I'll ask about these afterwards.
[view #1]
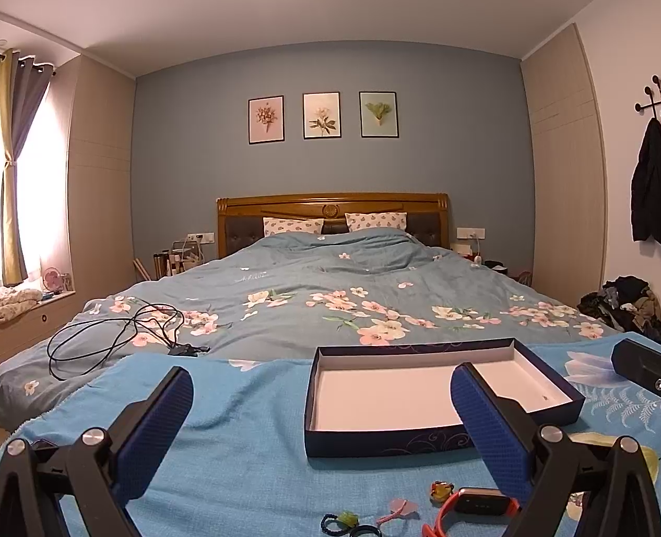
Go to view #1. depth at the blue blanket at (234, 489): 0.7 feet
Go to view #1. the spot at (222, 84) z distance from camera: 7.7 feet
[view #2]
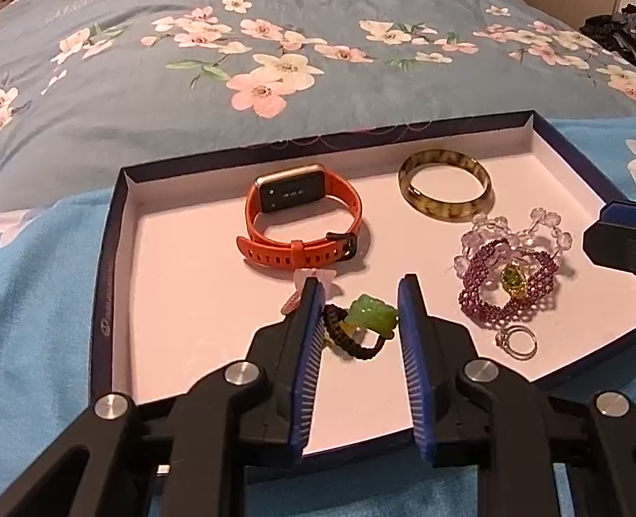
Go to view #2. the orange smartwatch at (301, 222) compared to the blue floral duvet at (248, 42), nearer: The orange smartwatch
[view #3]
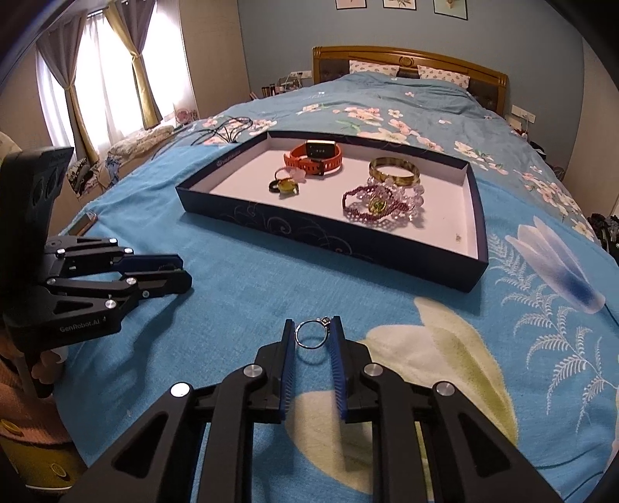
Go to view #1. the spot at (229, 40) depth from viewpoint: 6.8 feet
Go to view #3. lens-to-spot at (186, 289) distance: 0.5 feet
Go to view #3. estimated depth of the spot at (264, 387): 0.2 feet
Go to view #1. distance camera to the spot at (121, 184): 7.8 feet
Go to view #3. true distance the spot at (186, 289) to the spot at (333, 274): 0.4 feet
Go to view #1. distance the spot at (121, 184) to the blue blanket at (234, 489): 9.8 feet
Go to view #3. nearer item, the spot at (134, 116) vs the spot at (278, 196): The spot at (278, 196)
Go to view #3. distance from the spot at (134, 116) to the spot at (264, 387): 9.2 feet
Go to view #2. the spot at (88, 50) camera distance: 1.9 feet
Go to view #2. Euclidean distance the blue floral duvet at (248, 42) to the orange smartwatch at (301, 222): 1.4 feet
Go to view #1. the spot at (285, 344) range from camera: 2.1 feet
